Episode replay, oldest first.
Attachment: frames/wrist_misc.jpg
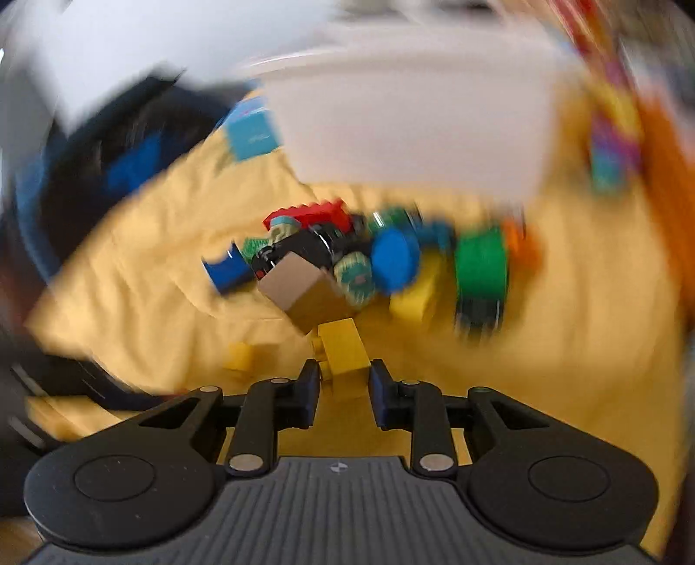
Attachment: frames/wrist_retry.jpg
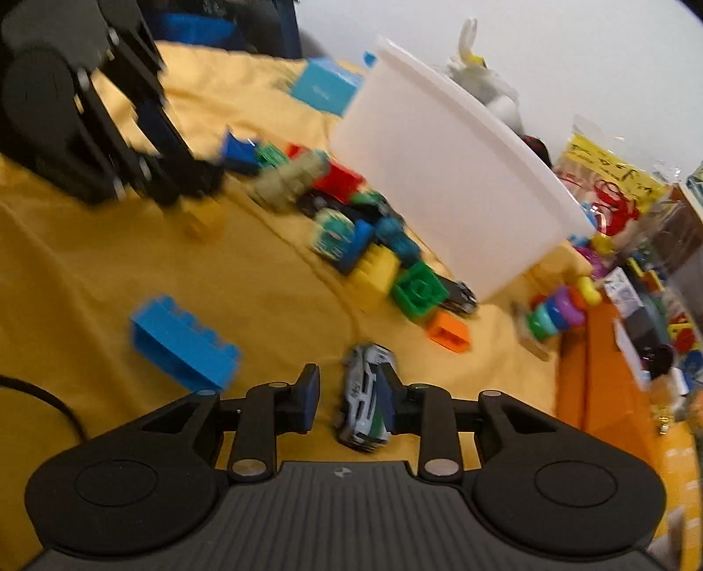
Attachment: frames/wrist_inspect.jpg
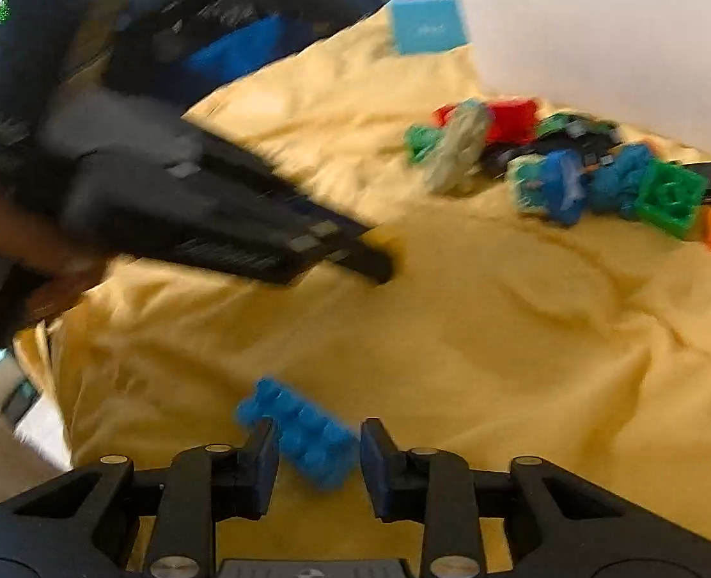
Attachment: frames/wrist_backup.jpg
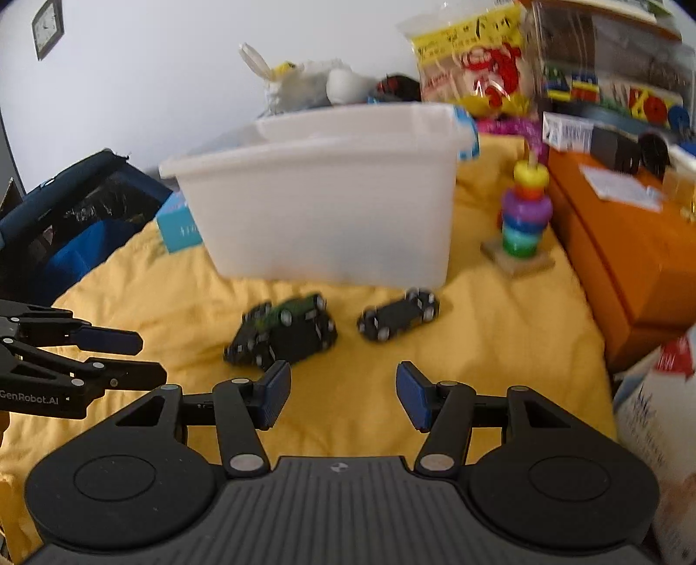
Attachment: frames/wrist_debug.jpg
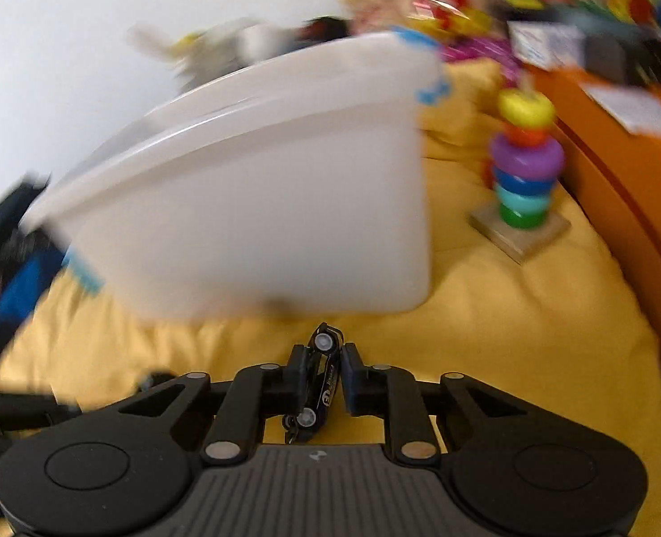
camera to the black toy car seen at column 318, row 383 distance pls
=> Its depth is about 5.0 inches.
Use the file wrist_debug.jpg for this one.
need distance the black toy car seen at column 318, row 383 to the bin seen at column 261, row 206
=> ~3.3 inches
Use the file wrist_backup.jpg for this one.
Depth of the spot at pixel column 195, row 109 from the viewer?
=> The depth is 30.8 inches.
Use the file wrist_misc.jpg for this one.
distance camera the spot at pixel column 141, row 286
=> 10.9 inches from the camera.
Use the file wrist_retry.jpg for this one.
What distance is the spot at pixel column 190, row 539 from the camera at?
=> Its depth is about 1.4 inches.
